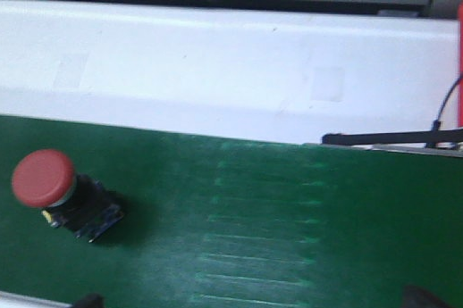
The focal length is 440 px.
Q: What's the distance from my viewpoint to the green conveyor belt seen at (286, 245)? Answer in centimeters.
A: ~30.2 cm
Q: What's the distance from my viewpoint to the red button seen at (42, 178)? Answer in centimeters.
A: ~26.3 cm
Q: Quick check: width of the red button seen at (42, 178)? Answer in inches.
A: ~1.4 in
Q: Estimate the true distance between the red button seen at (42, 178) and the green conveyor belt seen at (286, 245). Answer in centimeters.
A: ~15.9 cm
